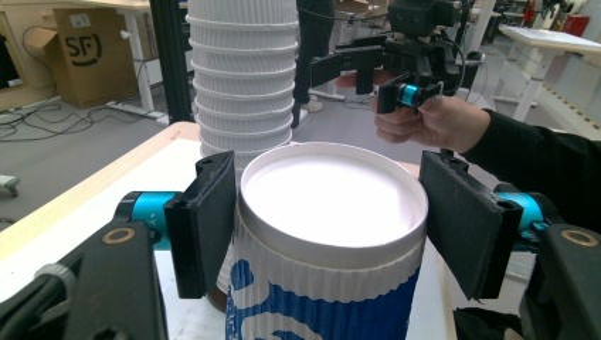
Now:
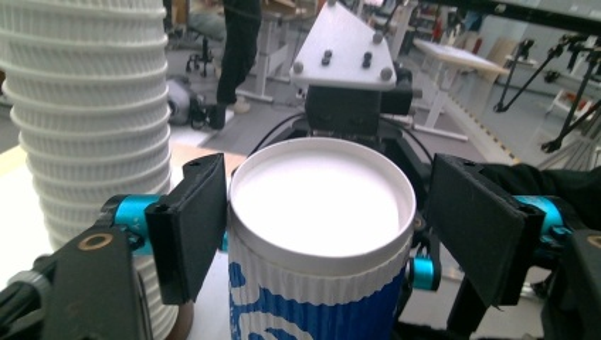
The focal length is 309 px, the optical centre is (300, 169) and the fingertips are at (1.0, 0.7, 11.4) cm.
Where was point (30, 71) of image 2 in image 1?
[212, 70]
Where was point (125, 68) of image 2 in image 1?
[274, 66]
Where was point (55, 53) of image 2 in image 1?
[229, 57]
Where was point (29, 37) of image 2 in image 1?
[216, 47]
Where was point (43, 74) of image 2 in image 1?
[220, 72]
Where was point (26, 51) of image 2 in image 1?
[212, 57]
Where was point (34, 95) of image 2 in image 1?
[213, 86]
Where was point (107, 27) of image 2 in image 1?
[267, 37]
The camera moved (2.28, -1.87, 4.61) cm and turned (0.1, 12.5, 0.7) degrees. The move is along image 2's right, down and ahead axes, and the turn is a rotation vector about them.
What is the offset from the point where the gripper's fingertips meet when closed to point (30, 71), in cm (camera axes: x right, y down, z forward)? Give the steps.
Match in image 1: (212, 70)
Lens distortion: small
Corrected for the turn = (212, 70) rotated by (-0.1, -12.5, -0.7) degrees = (132, 63)
Shift in x = 132 - 30 = 102 px
Pixels from centre = 132 - 300 = -168 px
Depth = (focal length · move right - pixels from centre · move ahead) / shift = (309 · 2.28 - (-168) · 4.61) / 102 = (704.52 - (-774.48)) / 102 = 1479 / 102 = 14.5 cm
Right of the camera ≈ -12.8 cm
Down from the camera ≈ -4.7 cm
From the fingertips = (right, down, depth) - fingertips = (-12.8, -4.7, 14.5) - (1.0, 0.7, 11.4) = (-13.8, -5.4, 3.1) cm
Between the fingers? no
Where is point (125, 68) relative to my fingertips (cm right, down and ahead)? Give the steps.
Match in image 1: (274, 66)
Lens distortion: small
Corrected for the turn = (274, 66) rotated by (-0.1, -12.5, -0.7) degrees = (202, 63)
Shift in x = 202 - 125 = 77 px
Pixels from centre = 202 - 300 = -98 px
Depth = (focal length · move right - pixels from centre · move ahead) / shift = (309 · 2.28 - (-98) · 4.61) / 77 = (704.52 - (-451.78)) / 77 = 1156.3 / 77 = 15.0 cm
Right of the camera ≈ -8.6 cm
Down from the camera ≈ -5.0 cm
From the fingertips = (right, down, depth) - fingertips = (-8.6, -5.0, 15.0) - (1.0, 0.7, 11.4) = (-9.6, -5.7, 3.6) cm
Between the fingers? no
